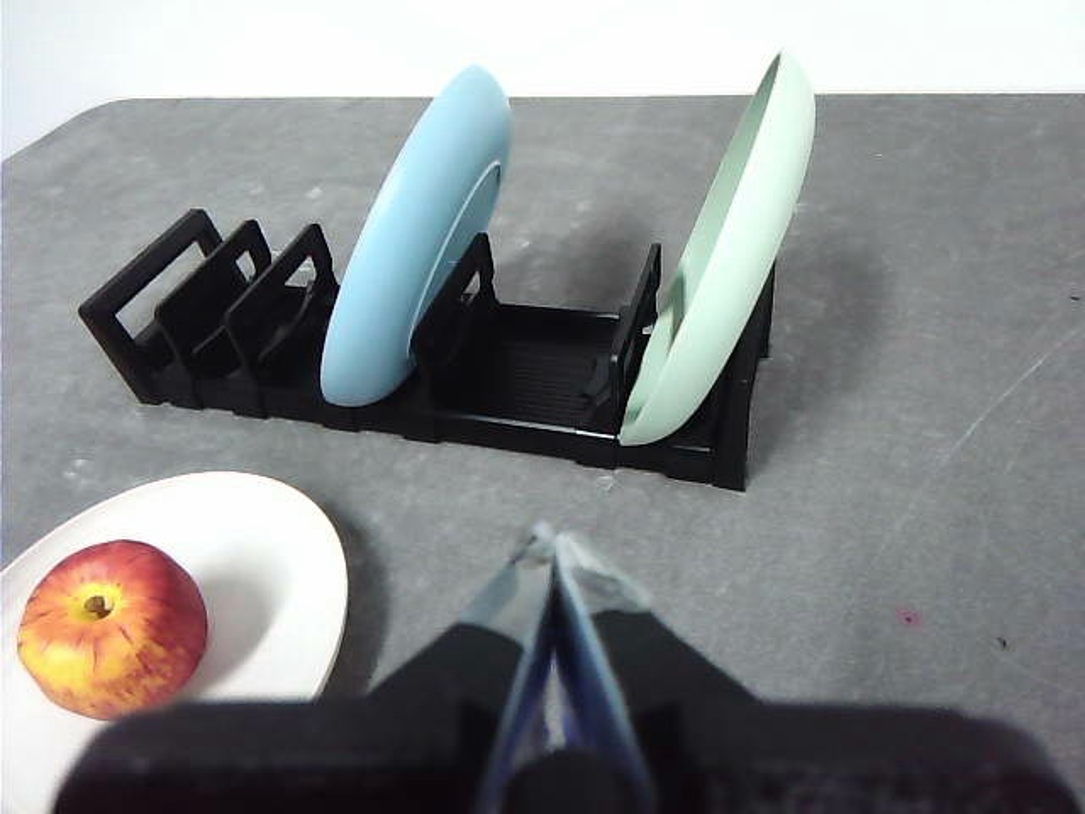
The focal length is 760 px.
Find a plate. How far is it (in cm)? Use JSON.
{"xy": [273, 558], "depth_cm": 39.3}
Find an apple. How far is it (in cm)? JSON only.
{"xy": [114, 628], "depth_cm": 31.0}
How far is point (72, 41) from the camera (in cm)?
89.5
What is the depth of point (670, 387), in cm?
31.5
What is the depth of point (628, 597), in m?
0.10
